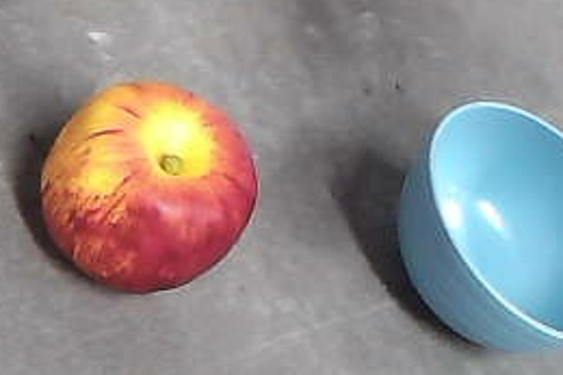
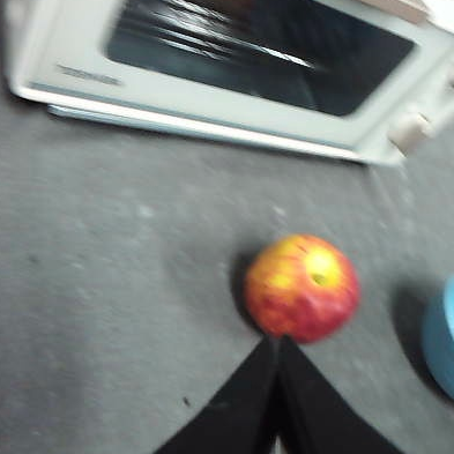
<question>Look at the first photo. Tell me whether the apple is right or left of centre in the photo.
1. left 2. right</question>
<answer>1</answer>
